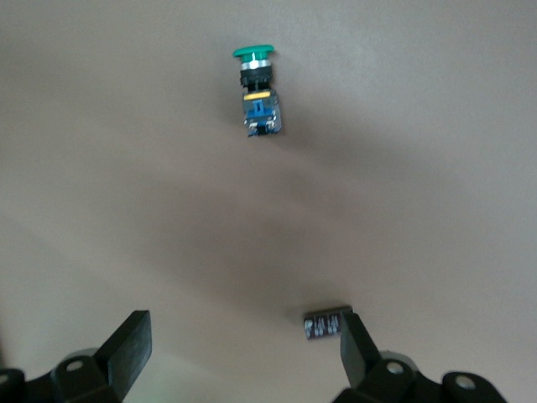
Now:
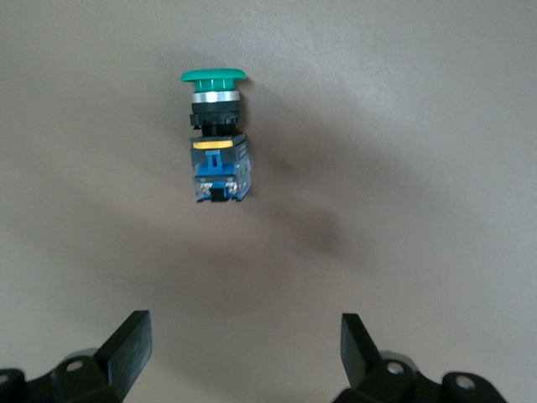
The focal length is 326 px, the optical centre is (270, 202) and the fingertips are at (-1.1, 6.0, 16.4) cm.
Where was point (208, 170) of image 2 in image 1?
[254, 113]
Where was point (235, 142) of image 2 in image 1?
[271, 92]
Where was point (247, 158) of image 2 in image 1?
[278, 106]
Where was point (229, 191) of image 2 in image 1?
[268, 127]
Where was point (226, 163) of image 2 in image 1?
[266, 107]
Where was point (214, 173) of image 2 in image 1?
[259, 115]
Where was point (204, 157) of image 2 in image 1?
[251, 105]
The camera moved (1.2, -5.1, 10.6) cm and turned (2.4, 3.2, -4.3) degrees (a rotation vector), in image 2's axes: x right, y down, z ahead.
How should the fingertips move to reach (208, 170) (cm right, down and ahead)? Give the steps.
Same point in image 1: (254, 113)
Lens distortion: small
With the camera's turn undone = (254, 113) rotated by (-2.4, -3.2, 4.3) degrees = (242, 126)
Shift in y = 126 - 170 = -44 px
Pixels from centre = 126 - 202 = -76 px
Depth = (focal length × move down - pixels from centre × move ahead) / shift = (326 × (-5.1) - (-76) × 10.6) / (-44) = (-1662.6 - (-805.6)) / (-44) = -857 / (-44) = 19.5 cm
Right of the camera = (x - centre x) × depth / focal length = (208 - 270) × 19.5 / 326 = -3.7 cm
Down from the camera = (y - centre y) × depth / focal length = (170 - 202) × 19.5 / 326 = -1.9 cm
Offset = (right, down, depth) - fingertips = (-3.7, -1.9, 19.5) - (-1.1, 6.0, 16.4) = (-2.6, -7.9, 3.1) cm
If I closed now, would that point be between the fingertips? no
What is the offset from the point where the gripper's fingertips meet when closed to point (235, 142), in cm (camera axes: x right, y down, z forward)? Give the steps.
Same point in image 1: (271, 92)
Lens distortion: small
With the camera's turn undone = (271, 92) rotated by (-2.4, -3.2, 4.3) degrees = (261, 107)
Shift in y = 107 - 142 = -35 px
Pixels from centre = 107 - 202 = -95 px
Depth = (focal length × move down - pixels from centre × move ahead) / shift = (326 × (-5.1) - (-95) × 10.6) / (-35) = (-1662.6 - (-1007)) / (-35) = -655.6 / (-35) = 18.7 cm
Right of the camera = (x - centre x) × depth / focal length = (235 - 270) × 18.7 / 326 = -2.0 cm
Down from the camera = (y - centre y) × depth / focal length = (142 - 202) × 18.7 / 326 = -3.4 cm
Offset = (right, down, depth) - fingertips = (-2.0, -3.4, 18.7) - (-1.1, 6.0, 16.4) = (-0.9, -9.4, 2.3) cm
If I closed now, would that point be between the fingertips? no
